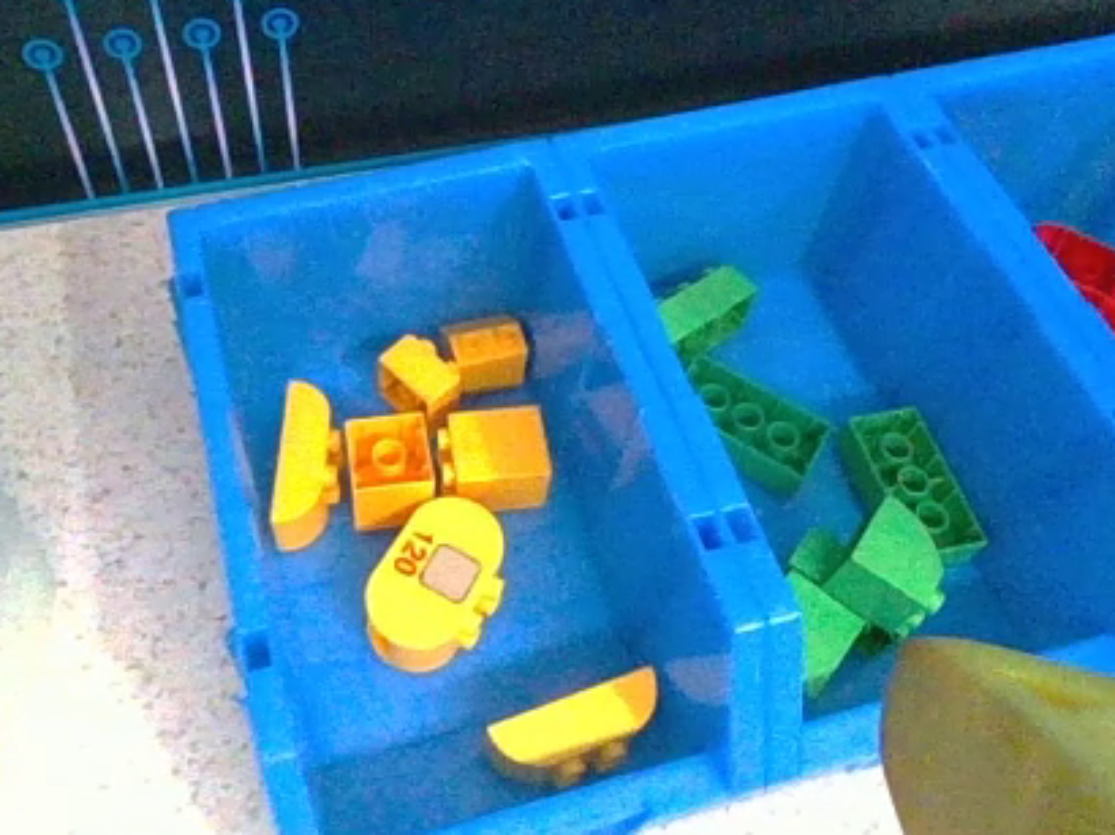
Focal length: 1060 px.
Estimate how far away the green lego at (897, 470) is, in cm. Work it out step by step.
Physical size ≈ 6.8 cm
Edge pixels: (868, 416), (949, 564)
Apparent size = √((949 - 868)² + (564 - 416)²) = 169 px
Distance from the camera = focal length · physical size / apparent size = 1060 · 6.8 / 169 = 42.7 cm
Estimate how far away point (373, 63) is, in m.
0.532
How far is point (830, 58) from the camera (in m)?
0.593
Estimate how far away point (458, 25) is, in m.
0.522
